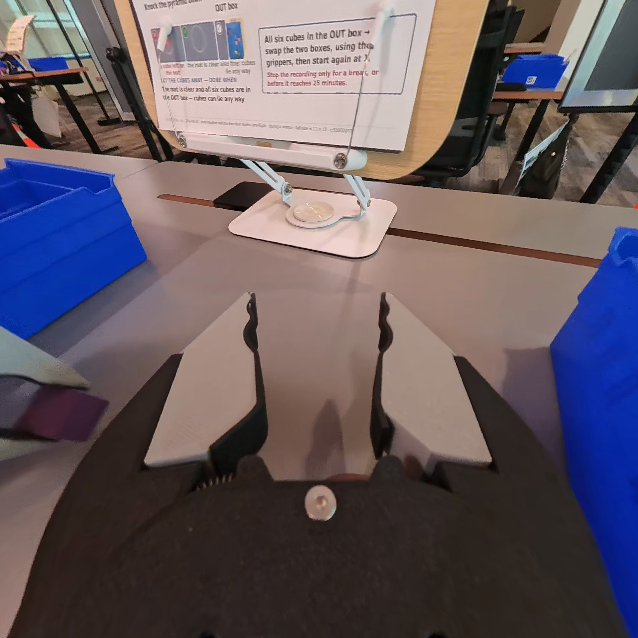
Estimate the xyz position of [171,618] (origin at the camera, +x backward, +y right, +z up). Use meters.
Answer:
(-0.038, -0.021, -0.042)

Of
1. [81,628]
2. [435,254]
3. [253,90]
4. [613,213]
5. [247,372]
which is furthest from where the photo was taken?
[613,213]

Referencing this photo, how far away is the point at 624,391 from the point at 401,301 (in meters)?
0.17

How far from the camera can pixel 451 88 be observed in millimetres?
184

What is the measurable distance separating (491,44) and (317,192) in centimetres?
138.7

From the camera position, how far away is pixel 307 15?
0.649ft

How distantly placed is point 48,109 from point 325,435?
5553 millimetres

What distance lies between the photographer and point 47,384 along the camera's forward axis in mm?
147

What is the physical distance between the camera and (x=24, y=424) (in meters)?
0.14

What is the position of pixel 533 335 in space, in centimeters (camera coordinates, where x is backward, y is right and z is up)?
(-23.9, 19.1, -1.5)

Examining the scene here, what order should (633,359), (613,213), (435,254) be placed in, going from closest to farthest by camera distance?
1. (633,359)
2. (435,254)
3. (613,213)

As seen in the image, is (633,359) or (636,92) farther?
(636,92)

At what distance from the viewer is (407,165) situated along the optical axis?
0.730 ft

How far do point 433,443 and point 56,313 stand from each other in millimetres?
376

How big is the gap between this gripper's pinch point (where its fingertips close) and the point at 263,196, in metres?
0.40

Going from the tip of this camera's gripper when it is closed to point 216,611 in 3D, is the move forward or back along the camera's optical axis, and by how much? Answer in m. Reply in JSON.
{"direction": "back", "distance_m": 0.115}

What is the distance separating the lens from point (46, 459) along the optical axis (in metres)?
0.19

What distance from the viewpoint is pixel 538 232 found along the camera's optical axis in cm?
35.1

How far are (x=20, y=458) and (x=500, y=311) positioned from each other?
1.342ft

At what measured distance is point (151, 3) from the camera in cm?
24.7

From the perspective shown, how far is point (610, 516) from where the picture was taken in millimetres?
126

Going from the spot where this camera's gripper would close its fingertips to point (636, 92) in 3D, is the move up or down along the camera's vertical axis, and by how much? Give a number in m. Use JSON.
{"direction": "up", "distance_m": 0.356}

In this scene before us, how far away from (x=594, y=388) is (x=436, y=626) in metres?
0.19

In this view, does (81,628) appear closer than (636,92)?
Yes

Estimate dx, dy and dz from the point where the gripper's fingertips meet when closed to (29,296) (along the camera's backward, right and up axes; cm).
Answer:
(-10.5, -27.8, 0.7)

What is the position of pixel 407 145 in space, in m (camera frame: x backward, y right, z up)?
(-0.213, 0.070, 0.138)

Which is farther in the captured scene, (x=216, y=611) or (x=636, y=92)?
(x=636, y=92)
